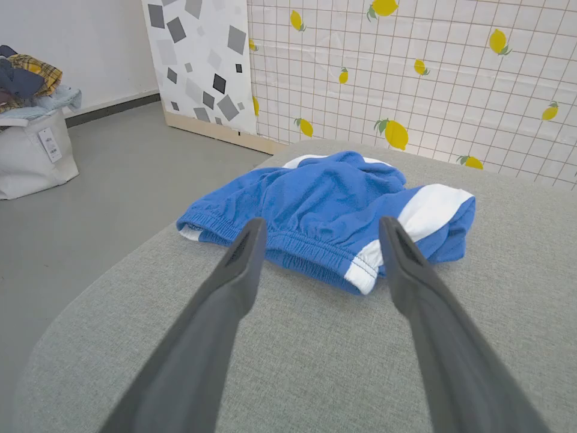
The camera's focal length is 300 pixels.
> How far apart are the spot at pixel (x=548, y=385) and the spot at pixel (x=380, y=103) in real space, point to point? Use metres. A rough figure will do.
Around 0.89 m.
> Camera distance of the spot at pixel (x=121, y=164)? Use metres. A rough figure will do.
Around 1.28 m.
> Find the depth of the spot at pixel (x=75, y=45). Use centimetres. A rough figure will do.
Around 141 cm.
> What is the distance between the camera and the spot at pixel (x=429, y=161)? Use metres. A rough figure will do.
Around 0.45 m.
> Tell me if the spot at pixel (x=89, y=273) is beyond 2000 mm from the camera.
No.
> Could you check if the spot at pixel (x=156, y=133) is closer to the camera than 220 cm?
Yes.
